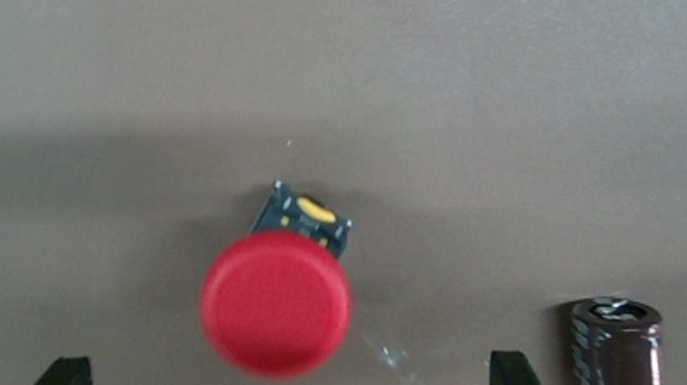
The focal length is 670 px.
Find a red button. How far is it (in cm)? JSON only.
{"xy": [274, 302], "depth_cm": 17.9}
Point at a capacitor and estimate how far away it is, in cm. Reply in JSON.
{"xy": [616, 368], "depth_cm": 23.4}
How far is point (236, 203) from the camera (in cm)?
24.4
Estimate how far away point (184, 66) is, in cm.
23.9
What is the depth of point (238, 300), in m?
0.178
